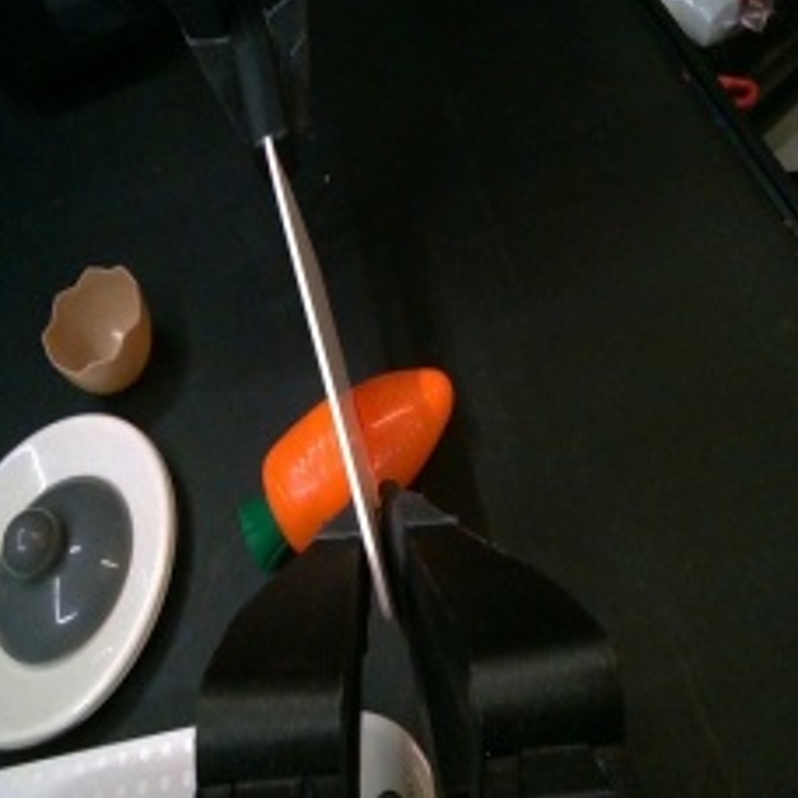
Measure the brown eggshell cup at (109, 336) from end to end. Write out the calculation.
True size ≈ 4.8 cm
Edge pixels: (63, 290), (142, 369)
Size in the image = √((142 − 63)² + (369 − 290)²) = 112 px
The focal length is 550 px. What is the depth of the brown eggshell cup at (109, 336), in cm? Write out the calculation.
Depth = focal length × true size ÷ size in the image = 550 × 4.8 ÷ 112 = 23.6 cm
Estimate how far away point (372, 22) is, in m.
0.336
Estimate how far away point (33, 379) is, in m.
0.270
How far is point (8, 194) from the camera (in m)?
0.333
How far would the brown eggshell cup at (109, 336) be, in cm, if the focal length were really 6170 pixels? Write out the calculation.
Depth = focal length × true size ÷ size in the image = 6170 × 4.8 ÷ 112 = 264.4 cm
